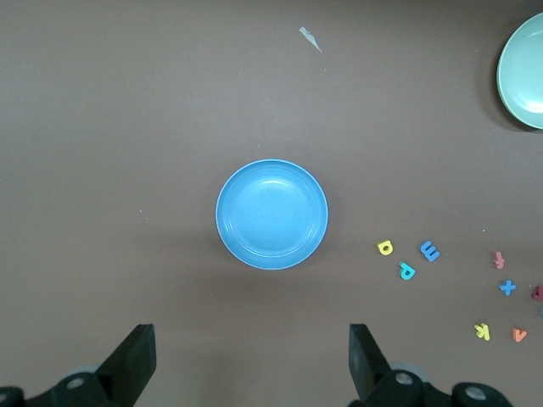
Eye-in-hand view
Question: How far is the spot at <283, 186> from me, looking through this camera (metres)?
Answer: Roughly 0.595 metres from the viewpoint.

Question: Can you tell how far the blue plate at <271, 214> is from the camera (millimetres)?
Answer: Looks like 601 millimetres.

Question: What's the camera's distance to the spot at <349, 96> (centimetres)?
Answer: Roughly 57.9 centimetres from the viewpoint.

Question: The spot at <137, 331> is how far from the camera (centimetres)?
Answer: I'd estimate 14.4 centimetres.

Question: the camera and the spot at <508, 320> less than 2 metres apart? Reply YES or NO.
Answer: YES

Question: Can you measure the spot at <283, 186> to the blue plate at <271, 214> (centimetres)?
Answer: ~5.7 centimetres

